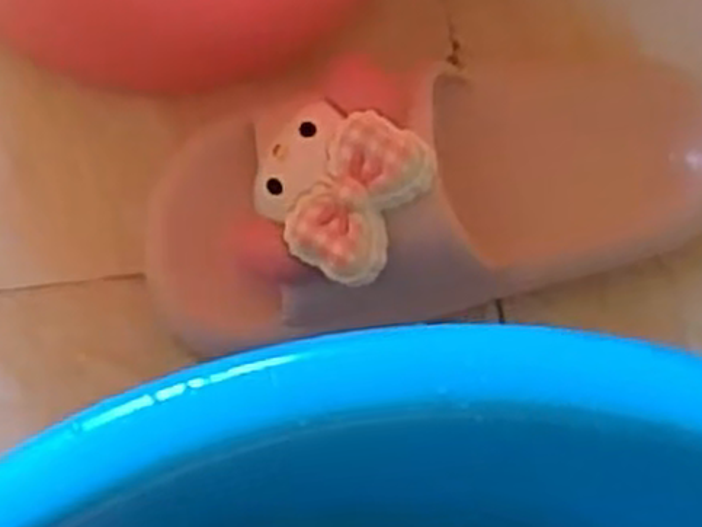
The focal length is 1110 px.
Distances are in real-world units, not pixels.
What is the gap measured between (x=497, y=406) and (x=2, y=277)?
0.871ft

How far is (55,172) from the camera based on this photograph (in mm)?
503

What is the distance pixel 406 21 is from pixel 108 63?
14.0 cm

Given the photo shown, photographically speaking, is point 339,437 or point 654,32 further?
point 654,32

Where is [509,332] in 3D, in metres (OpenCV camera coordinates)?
(0.044, 0.020, 0.320)

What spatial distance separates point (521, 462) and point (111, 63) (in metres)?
0.27

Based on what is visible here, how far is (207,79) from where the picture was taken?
0.49 metres

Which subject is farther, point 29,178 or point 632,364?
point 29,178

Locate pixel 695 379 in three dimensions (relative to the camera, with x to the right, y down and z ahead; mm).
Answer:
(94, 32, 315)

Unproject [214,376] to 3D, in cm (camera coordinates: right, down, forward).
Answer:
(-3.9, 3.2, 31.3)

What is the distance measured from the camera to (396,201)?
1.343 feet

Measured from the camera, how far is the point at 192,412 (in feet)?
1.01

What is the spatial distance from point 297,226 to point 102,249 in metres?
0.12

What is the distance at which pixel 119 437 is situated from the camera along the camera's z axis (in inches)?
12.07

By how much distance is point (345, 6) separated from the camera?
0.48 m

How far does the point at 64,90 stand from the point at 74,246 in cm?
7.4

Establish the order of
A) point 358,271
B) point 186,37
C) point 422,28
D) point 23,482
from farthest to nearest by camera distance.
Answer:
point 422,28 → point 186,37 → point 358,271 → point 23,482

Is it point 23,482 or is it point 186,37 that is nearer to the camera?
point 23,482

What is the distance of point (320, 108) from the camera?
419mm

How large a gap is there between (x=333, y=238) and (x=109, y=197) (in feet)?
0.45

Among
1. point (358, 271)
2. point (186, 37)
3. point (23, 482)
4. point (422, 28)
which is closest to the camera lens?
point (23, 482)

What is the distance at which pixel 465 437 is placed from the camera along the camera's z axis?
32.9 cm

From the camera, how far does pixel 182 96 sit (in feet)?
1.64
